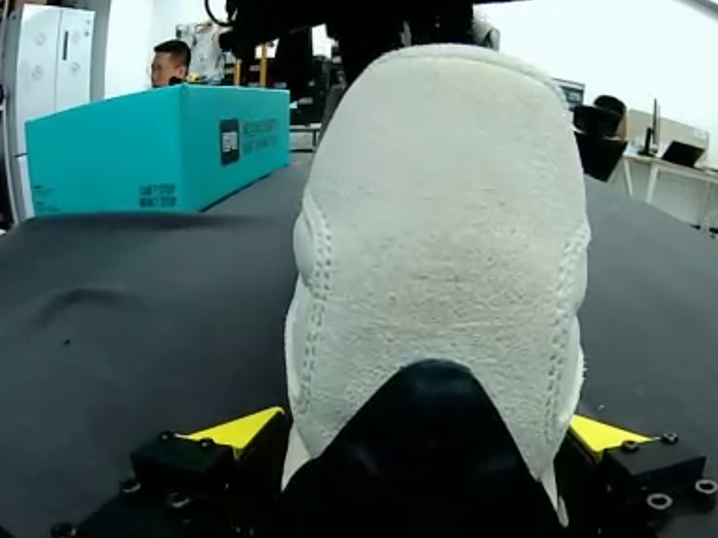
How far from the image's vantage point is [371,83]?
7.6cm

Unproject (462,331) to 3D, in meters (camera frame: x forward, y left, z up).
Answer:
(0.070, -0.019, -0.012)

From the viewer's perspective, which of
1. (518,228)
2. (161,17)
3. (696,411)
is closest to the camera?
(518,228)

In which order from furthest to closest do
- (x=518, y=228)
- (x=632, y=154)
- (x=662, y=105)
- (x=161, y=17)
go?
(x=161, y=17) > (x=662, y=105) > (x=632, y=154) > (x=518, y=228)

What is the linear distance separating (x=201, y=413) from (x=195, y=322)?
0.07m

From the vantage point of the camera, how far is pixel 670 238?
0.36 metres

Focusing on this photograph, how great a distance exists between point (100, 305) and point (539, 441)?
255 mm

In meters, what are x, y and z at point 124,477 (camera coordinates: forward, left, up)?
(0.108, 0.087, -0.072)

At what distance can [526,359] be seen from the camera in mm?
69

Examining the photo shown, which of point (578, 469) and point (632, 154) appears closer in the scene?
point (578, 469)

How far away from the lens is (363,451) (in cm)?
6.9

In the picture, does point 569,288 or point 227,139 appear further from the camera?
point 227,139

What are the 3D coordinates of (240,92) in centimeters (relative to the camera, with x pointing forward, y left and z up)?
(46.8, 16.3, 22.9)

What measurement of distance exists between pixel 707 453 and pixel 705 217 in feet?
14.62

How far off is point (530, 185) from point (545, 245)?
12 millimetres

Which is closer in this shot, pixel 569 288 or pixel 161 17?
pixel 569 288

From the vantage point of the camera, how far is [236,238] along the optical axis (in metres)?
0.33

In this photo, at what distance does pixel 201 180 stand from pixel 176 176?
3.5 cm

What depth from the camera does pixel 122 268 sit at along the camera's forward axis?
27.2cm

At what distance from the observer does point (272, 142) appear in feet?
2.00

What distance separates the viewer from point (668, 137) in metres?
2.54

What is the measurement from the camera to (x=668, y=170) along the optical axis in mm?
2267

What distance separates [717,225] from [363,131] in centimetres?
472.0
